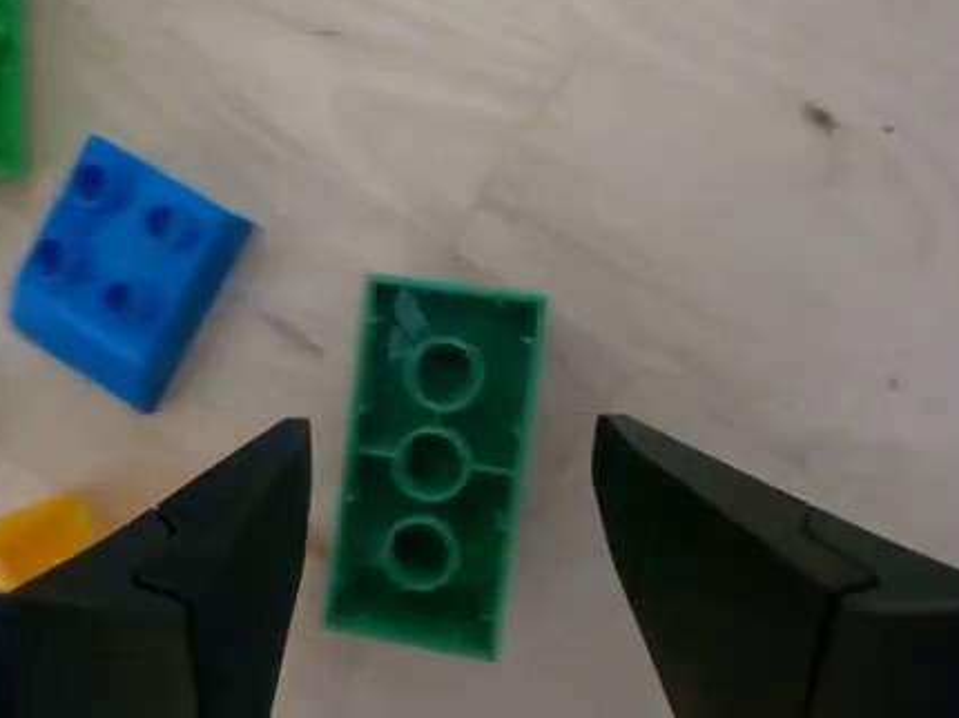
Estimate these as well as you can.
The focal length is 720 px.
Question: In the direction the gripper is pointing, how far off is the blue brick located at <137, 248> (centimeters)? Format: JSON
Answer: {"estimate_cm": 3.6}

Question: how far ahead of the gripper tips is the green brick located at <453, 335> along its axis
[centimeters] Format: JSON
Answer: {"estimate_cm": 2.0}

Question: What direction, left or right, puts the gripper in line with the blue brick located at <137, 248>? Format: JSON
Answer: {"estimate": "left"}

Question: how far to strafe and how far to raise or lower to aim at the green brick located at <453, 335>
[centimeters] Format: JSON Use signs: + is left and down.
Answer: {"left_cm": -0.2, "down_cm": -1.0}

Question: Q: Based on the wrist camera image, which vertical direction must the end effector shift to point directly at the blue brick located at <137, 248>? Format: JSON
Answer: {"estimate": "up"}

